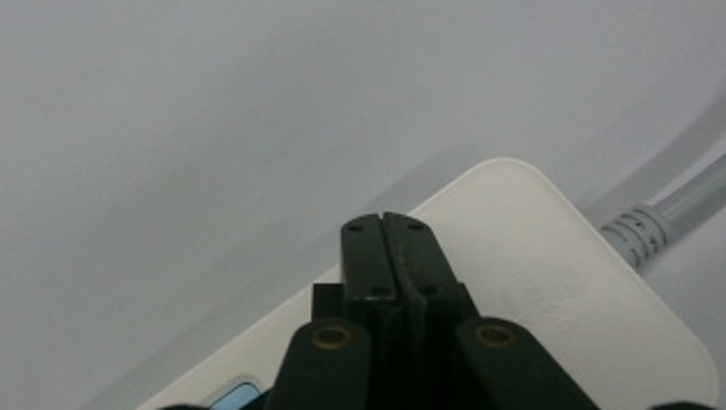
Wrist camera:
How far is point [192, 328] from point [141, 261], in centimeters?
About 2.9cm.
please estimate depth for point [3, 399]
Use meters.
About 0.148m.
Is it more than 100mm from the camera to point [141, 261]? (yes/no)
Yes.
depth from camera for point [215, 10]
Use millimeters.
About 187mm.
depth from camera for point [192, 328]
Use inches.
About 5.9in.
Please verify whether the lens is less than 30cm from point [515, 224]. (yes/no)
Yes.
